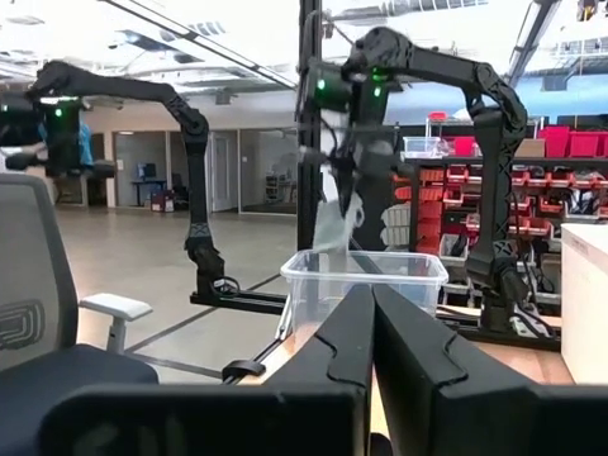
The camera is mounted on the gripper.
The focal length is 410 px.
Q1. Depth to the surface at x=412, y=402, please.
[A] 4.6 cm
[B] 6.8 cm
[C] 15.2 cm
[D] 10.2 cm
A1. B

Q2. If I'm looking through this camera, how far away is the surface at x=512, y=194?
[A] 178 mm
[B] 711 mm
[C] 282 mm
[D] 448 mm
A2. B

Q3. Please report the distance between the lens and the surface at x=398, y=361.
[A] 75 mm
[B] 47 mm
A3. A

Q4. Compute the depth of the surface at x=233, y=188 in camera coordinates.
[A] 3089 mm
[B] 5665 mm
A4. B

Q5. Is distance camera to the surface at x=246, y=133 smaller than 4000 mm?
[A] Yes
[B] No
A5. B

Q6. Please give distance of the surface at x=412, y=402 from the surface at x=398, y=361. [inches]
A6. 0.3 in

